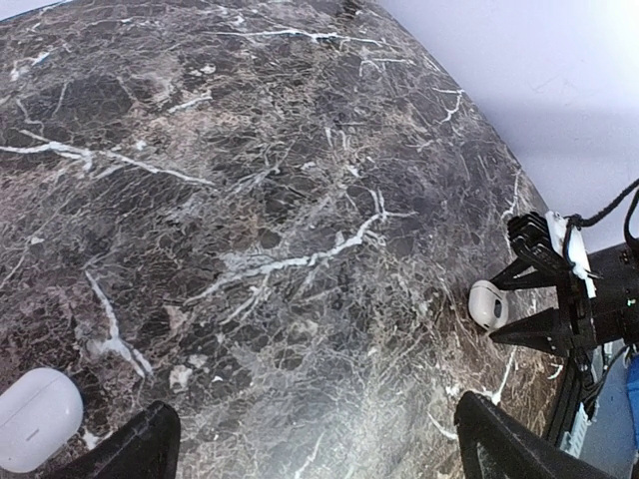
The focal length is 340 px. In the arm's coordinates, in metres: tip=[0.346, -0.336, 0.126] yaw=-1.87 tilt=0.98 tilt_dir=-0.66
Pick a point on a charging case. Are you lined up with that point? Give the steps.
Charging case: pixel (486, 299)
Where the gripper would land, going straight down: (229, 410)
Offset right in the image ≈ 0.236 m
Offset up in the image ≈ 0.090 m
Image right, in the arm's axes = (cos(yaw), sin(yaw)) = (cos(-1.87), sin(-1.87)) = (-0.295, -0.956)
Image up, in the arm's axes = (-sin(yaw), cos(yaw)) = (0.956, -0.295)
Move = offset right × image right + offset up × image up = 0.236 × (-0.295, -0.956) + 0.090 × (0.956, -0.295) = (0.016, -0.252) m
Target = tip + move = (0.346, -0.336) + (0.016, -0.252) = (0.362, -0.588) m
Length of the move = √(0.016² + (-0.252)²) = 0.253 m
Lined up (within 0.02 m)? 0.253 ≥ 0.02, so no
